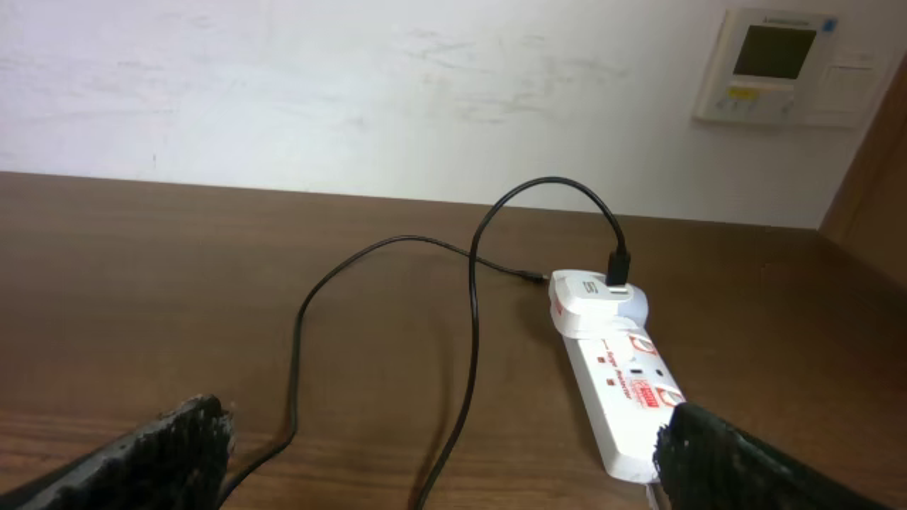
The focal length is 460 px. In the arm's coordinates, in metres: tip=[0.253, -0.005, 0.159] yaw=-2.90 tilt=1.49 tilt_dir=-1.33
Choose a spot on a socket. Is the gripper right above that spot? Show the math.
Socket: at (624, 374)
Spot straight below the gripper: below the picture
Error right in the picture ≈ 0.132 m
Error up in the picture ≈ 0.178 m
Picture right, in the arm's axes = (cos(yaw), sin(yaw)) = (cos(-2.90), sin(-2.90)) = (-0.971, -0.239)
Picture up, in the arm's axes = (-sin(yaw), cos(yaw)) = (0.239, -0.971)
Move = error right × picture right + error up × picture up = 0.132 × (-0.971, -0.239) + 0.178 × (0.239, -0.971) = (-0.086, -0.204) m
Target = tip + move = (0.253, -0.005) + (-0.086, -0.204) = (0.167, -0.209) m
Distance to move = √((-0.086)² + (-0.204)²) = 0.221 m
Lined up (within 0.02 m)? 0.221 ≥ 0.02, so no
